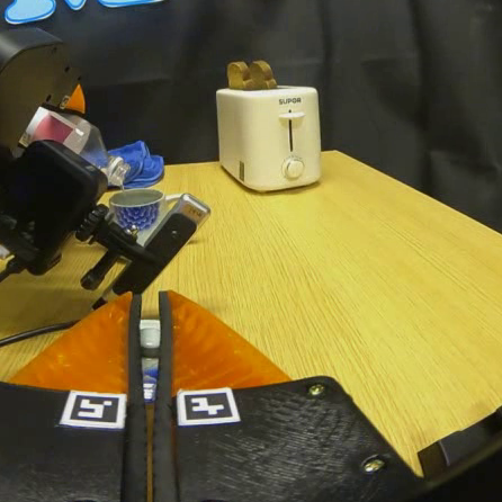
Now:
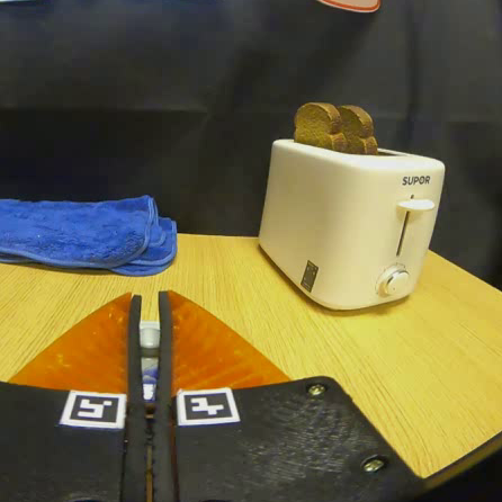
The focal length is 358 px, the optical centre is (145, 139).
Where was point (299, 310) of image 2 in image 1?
[240, 196]
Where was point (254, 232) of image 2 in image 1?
[216, 155]
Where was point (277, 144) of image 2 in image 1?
[218, 92]
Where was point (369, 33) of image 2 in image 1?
[286, 3]
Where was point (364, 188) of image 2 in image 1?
[256, 109]
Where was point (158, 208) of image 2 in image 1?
[148, 148]
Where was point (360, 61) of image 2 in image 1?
[281, 25]
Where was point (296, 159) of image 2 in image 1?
[226, 99]
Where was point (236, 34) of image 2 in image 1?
[183, 21]
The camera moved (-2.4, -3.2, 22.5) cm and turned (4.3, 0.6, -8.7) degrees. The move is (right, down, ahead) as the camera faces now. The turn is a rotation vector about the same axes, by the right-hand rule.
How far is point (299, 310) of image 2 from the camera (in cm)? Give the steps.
Match in image 1: (240, 196)
Lens distortion: too large to triangulate
Estimated depth: about 27.2 cm
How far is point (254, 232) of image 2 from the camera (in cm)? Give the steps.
Match in image 1: (216, 155)
Lens distortion: too large to triangulate
Estimated depth: about 47.6 cm
